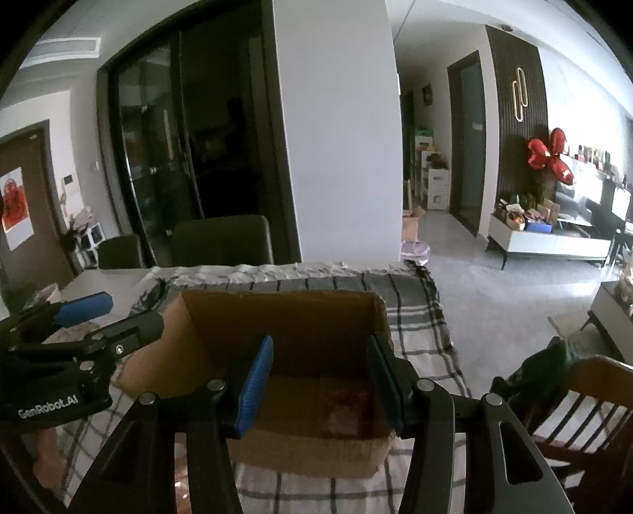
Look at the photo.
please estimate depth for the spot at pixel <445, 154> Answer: 282.0 centimeters
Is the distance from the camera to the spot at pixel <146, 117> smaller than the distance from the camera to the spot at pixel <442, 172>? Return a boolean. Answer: True
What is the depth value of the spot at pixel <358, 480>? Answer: 18.7 centimeters
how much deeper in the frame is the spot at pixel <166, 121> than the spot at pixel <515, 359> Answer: 19.0 centimeters
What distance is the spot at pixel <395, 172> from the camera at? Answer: 115.2 centimeters
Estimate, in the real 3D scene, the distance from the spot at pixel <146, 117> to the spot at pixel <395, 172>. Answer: 173.4 centimeters
